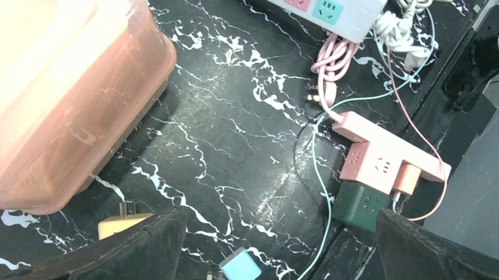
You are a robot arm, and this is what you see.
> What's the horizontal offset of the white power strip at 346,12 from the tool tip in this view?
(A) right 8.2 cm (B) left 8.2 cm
A
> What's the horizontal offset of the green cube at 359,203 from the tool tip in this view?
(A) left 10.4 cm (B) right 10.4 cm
B
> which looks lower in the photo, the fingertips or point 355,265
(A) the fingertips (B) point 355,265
B
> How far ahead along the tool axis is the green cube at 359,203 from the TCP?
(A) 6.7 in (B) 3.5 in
A
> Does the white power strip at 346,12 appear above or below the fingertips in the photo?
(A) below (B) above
B
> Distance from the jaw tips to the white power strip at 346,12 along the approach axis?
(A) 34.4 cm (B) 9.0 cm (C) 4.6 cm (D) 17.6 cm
A
